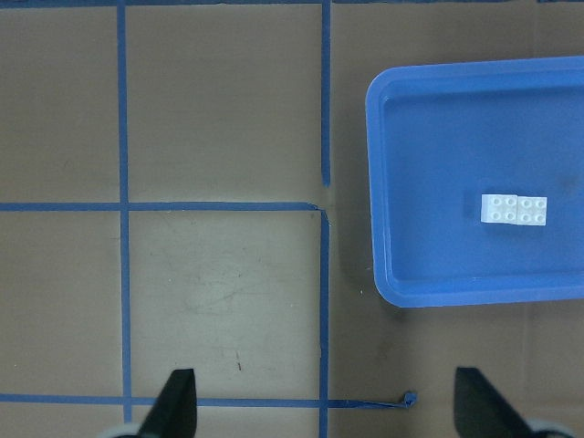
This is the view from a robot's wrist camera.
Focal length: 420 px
Quick one: depth of the tray @ <437, 136>? A rough figure will do. Answer: About 49 cm.
Point <8, 332> to point <229, 382>, how far? A rough figure will do. Answer: Just about 28 cm.
What's the z-distance of point <271, 377> from the camera? A rough figure will do. Answer: It's 51 cm away.
what depth is point <500, 100> at
A rough figure will do. Answer: Depth: 49 cm.
What depth would a depth sensor at the camera report for point <170, 67>? A rough figure will do. Answer: Depth: 50 cm.
Point <8, 332> is how far from the camera? A rough figure will do. Answer: About 52 cm from the camera.
